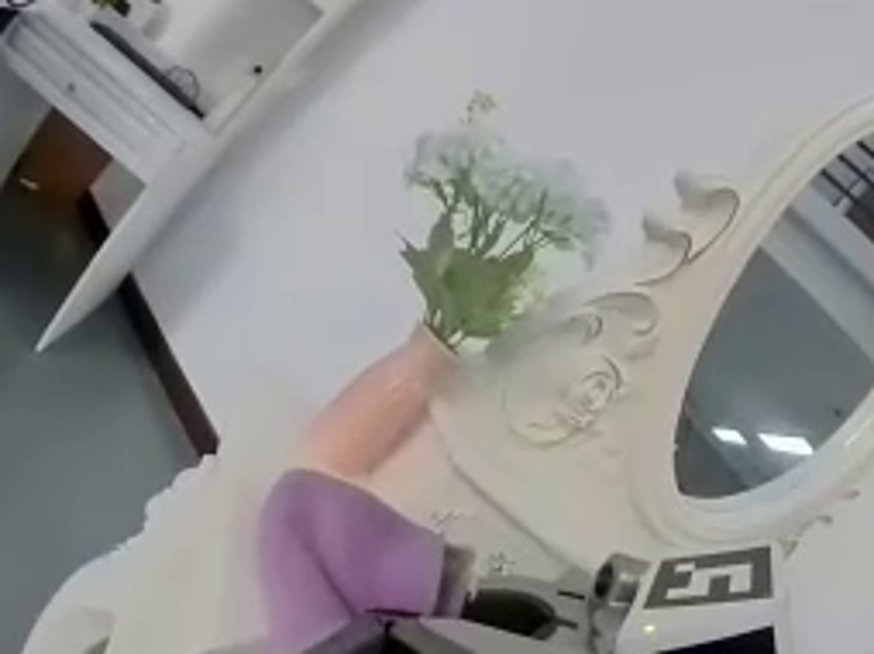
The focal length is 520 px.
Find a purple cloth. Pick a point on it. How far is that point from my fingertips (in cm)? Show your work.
Where the fingertips would meet: at (409, 607), depth ≈ 11.0 cm
Purple cloth: at (338, 552), depth ≈ 26.1 cm
Ahead = object depth - fingertip depth = 26.1 - 11.0 = 15.1 cm
Right of the fingertips ≈ -2.6 cm
Down from the fingertips ≈ 4.2 cm
Total distance = √(ahead² + right² + down²) = √(15.1² + (-2.6)² + 4.2²) = 15.9 cm
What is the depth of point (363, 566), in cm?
25.9
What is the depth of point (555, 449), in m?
0.511
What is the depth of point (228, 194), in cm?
172.9
